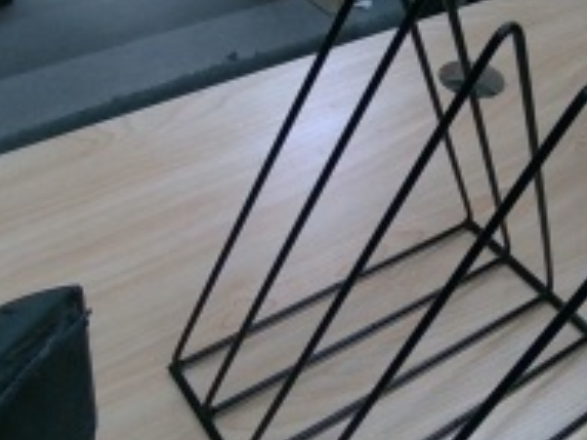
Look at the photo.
> Guess how far the spot at (x=66, y=164) is from the lens. Round it. Reply in plain English.
The camera sees the spot at (x=66, y=164) at a depth of 41 centimeters.
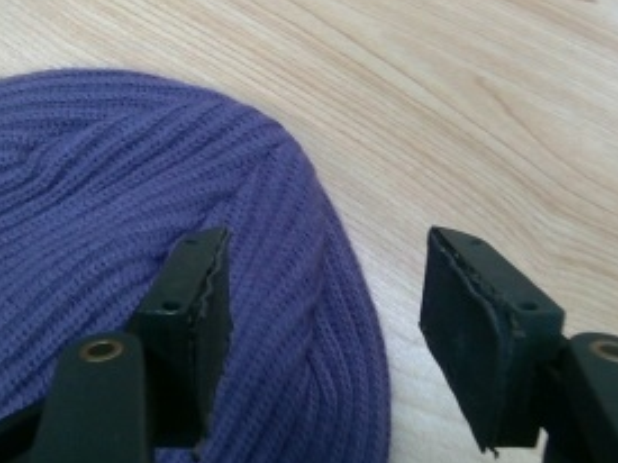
> Guess how far the beanie at pixel (x=70, y=212) is from the lens. Round it. Reply in plain English.
The camera sees the beanie at pixel (x=70, y=212) at a depth of 16 centimeters.
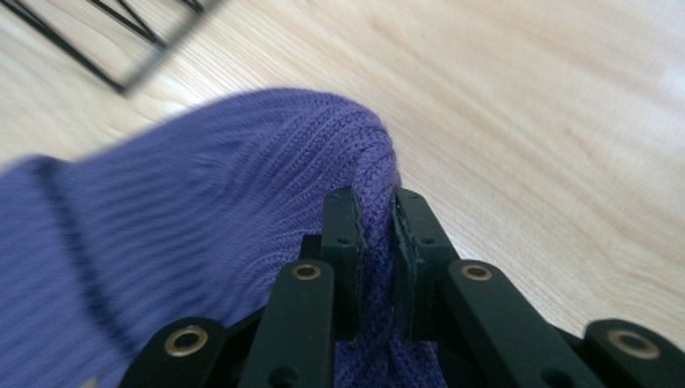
> Guess how far the beanie at pixel (x=244, y=243) is from the lens. Round it. Reply in plain English.
The camera sees the beanie at pixel (x=244, y=243) at a depth of 16 centimeters.
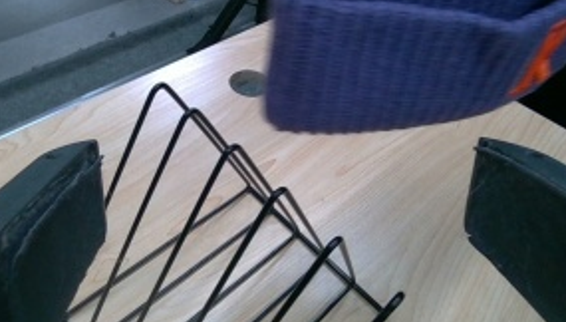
> Guess how far the spot at (x=163, y=321) is from the lens. Round it. Reply in plain English.
The camera sees the spot at (x=163, y=321) at a depth of 32 centimeters.
